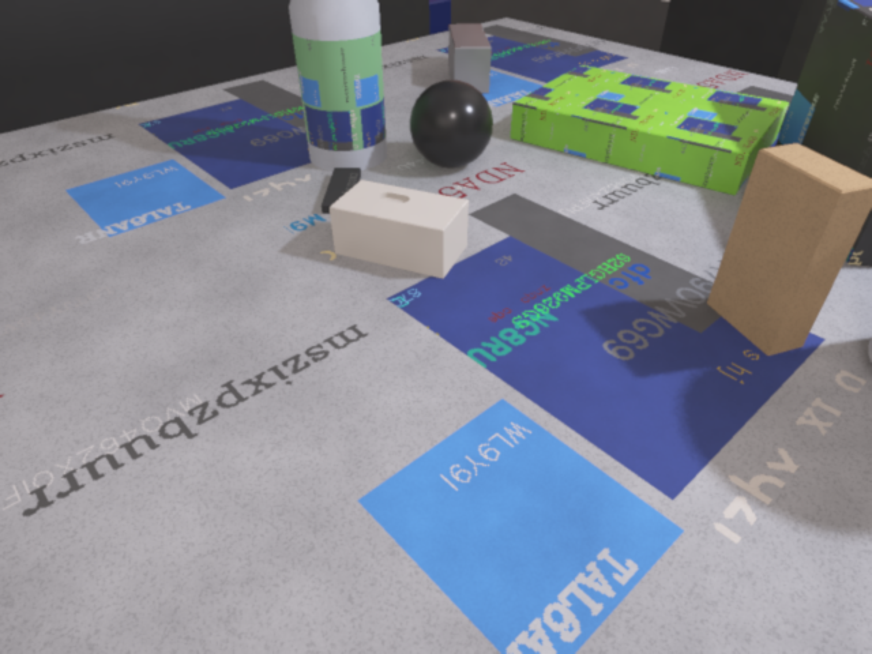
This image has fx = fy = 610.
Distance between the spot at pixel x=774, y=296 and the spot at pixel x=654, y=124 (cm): 20 centimetres
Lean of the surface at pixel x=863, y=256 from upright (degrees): 1 deg
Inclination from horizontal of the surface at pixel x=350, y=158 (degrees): 90 deg
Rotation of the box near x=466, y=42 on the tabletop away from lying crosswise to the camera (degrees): 87 deg
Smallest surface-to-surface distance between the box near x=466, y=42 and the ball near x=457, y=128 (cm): 12 centimetres
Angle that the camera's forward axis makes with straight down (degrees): 51 deg
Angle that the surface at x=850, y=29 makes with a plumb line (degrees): 0 deg
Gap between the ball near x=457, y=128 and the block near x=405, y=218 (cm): 7 centimetres
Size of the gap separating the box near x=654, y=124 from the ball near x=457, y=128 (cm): 4 centimetres
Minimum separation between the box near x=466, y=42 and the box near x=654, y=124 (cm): 7 centimetres
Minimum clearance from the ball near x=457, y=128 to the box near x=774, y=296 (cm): 18 centimetres
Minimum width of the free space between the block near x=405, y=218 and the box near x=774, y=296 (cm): 13 centimetres
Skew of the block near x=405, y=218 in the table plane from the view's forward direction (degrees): 67 deg
